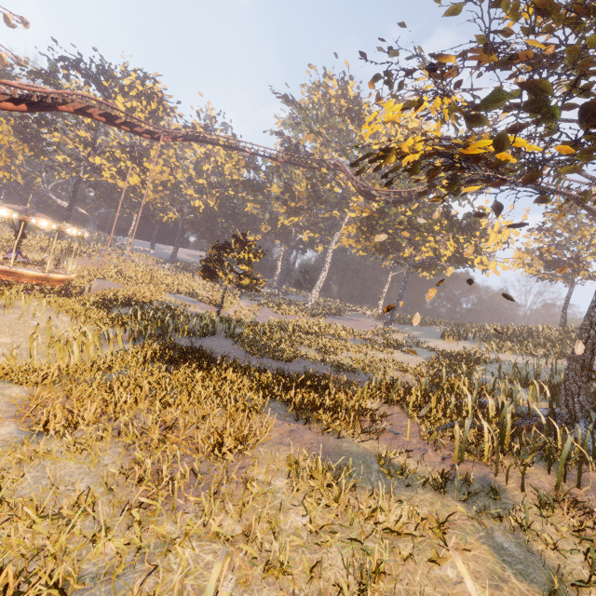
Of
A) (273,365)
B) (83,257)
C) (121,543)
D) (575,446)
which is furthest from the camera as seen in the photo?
(83,257)

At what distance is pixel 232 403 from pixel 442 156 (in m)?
7.59

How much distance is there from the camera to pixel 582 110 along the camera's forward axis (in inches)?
174

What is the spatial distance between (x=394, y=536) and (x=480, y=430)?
15.8 feet

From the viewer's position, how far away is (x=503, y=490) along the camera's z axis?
5379mm

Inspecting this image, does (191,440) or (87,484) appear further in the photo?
(191,440)

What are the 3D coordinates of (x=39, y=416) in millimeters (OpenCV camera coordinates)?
(-5240, 2408, 6043)

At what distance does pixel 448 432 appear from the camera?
7.29 meters

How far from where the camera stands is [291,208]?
166 ft

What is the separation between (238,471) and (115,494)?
177cm

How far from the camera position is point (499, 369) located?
40.8ft

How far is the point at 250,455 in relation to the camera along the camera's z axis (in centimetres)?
550

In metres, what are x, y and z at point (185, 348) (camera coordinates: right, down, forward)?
(-4.47, 2.02, 11.86)

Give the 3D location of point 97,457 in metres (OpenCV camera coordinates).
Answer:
(-3.51, 2.79, 5.21)

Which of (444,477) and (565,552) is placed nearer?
(565,552)

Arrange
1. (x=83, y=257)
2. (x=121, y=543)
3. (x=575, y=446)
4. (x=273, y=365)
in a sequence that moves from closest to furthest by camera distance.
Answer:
(x=121, y=543), (x=575, y=446), (x=273, y=365), (x=83, y=257)

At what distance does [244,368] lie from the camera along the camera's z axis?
1073cm

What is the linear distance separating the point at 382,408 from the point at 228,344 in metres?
8.67

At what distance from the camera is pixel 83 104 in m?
18.3

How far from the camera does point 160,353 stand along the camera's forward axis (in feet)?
35.3

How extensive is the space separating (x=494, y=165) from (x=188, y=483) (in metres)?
8.45

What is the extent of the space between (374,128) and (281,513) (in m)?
9.23

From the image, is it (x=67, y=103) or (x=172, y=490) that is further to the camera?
(x=67, y=103)
